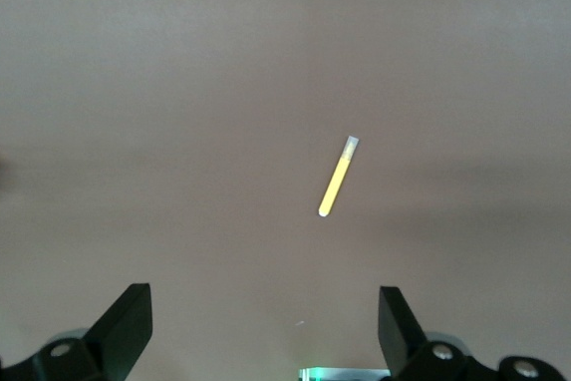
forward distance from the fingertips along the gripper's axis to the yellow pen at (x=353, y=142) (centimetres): 42
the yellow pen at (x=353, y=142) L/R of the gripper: right
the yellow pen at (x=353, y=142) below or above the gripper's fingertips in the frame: above
